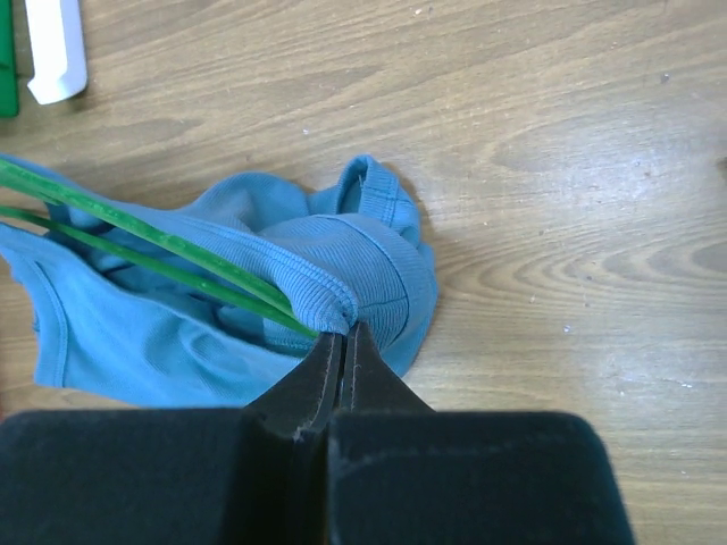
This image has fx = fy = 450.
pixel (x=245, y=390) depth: 287 millimeters
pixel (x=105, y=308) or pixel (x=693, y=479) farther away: Pixel (x=105, y=308)
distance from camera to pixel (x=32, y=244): 303 millimeters
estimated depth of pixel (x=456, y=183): 264 millimeters
